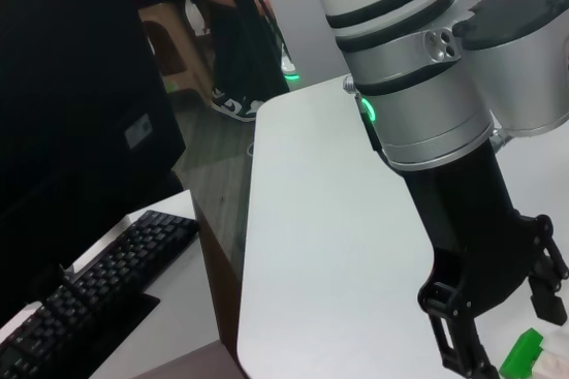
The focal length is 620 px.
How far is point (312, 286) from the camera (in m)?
0.49
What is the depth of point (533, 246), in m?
0.31
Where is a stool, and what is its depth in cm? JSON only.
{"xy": [184, 71], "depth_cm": 243.8}
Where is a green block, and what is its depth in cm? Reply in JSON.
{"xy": [517, 367], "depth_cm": 37.3}
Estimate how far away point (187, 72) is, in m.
2.41
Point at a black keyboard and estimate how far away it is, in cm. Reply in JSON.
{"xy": [54, 340], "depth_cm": 79.9}
